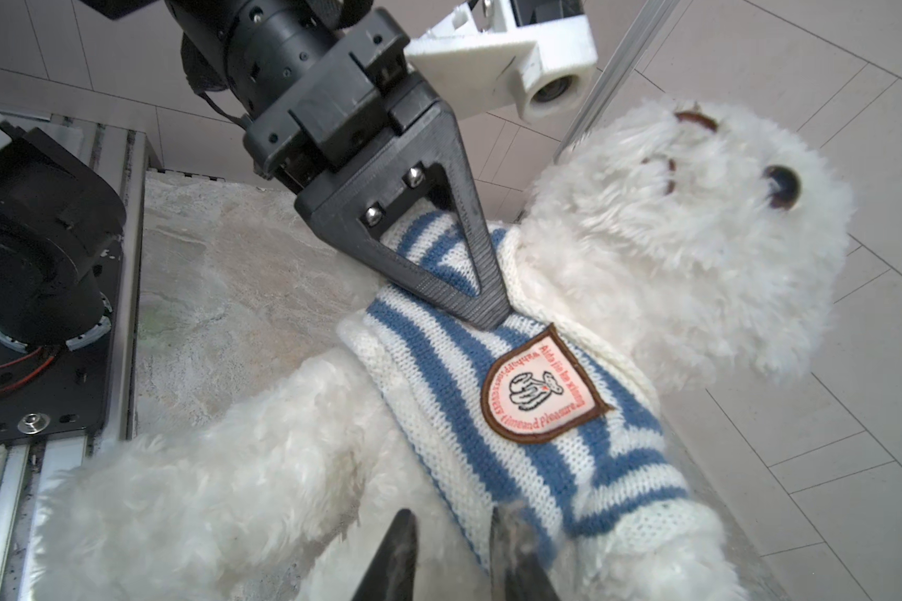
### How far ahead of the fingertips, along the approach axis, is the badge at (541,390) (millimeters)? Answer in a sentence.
I'd say 36 millimeters.

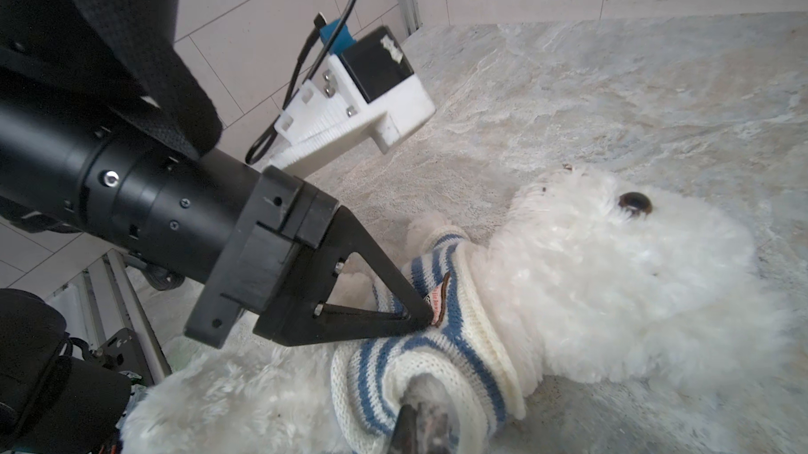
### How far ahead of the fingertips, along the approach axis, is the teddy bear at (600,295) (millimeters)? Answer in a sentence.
I'd say 57 millimeters.

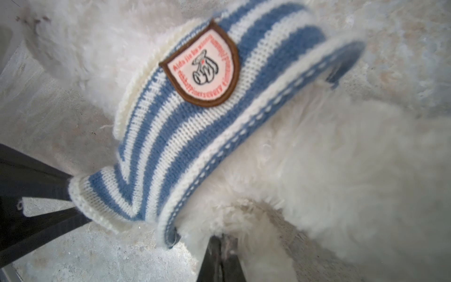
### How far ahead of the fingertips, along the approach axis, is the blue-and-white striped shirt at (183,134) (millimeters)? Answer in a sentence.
I'd say 6 millimeters.

